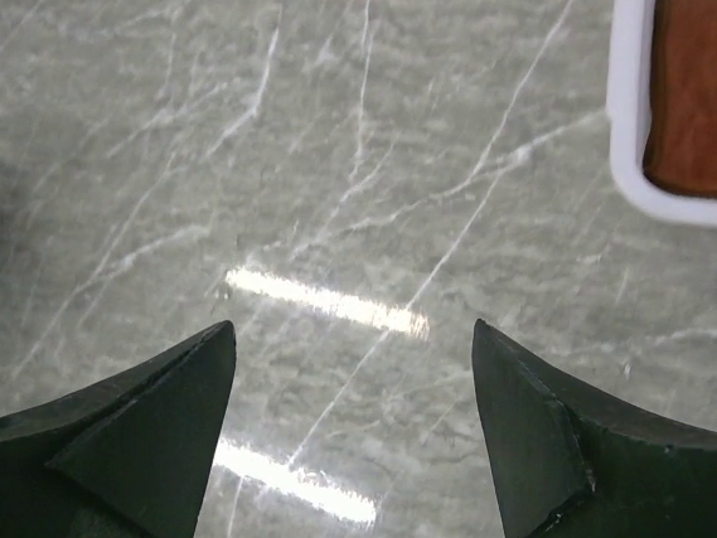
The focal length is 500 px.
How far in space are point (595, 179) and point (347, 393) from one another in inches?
10.16

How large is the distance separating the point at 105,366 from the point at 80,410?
43.6 centimetres

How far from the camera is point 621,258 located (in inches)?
14.23

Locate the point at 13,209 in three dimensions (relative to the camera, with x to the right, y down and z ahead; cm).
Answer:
(-38.9, -6.7, 56.1)

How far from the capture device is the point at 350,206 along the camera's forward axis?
0.438 meters

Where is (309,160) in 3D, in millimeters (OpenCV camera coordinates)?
(-46, -101, 463)

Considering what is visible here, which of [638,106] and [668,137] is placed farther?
[668,137]

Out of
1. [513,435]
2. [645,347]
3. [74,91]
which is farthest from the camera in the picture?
[74,91]

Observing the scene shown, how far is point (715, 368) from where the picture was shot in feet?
1.069

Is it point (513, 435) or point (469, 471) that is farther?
point (469, 471)

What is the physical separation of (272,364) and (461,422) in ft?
0.532

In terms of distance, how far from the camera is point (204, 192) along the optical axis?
1.605 feet

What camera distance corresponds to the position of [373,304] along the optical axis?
408 mm

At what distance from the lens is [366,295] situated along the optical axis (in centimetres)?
41.2

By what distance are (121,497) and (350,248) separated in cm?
35.0

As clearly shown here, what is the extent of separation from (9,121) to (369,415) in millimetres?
566

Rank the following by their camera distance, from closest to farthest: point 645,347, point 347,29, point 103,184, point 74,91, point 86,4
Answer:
point 645,347
point 347,29
point 103,184
point 74,91
point 86,4

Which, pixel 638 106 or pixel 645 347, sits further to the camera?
pixel 645 347

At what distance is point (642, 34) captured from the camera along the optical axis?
11.79 inches

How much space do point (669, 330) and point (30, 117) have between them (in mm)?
696

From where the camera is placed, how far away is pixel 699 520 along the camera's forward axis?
50mm

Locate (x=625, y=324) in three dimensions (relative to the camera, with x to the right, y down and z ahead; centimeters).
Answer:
(19.1, 4.0, 34.9)

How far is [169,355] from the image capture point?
0.114m
